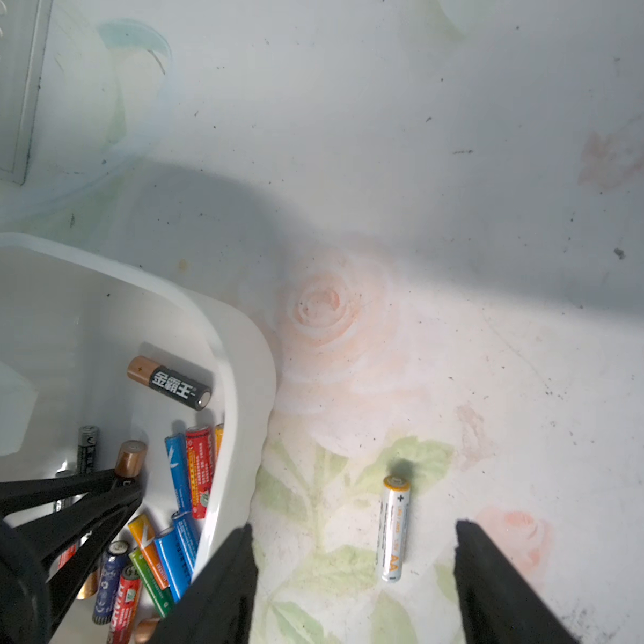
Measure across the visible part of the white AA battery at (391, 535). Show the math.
Real size ~ 5.1 cm
Endpoints: (388, 581), (397, 476)
Apparent size = sqrt((397 - 388)**2 + (581 - 476)**2) = 105 px
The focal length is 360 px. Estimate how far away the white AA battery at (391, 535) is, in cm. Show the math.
Depth = focal length * real size / apparent size = 360 * 5.1 / 105 = 17.5 cm
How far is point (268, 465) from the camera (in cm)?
21.4
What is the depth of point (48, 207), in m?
0.242
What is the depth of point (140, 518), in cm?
23.1
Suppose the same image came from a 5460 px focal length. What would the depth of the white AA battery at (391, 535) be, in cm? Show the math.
Depth = focal length * real size / apparent size = 5460 * 5.1 / 105 = 265.2 cm
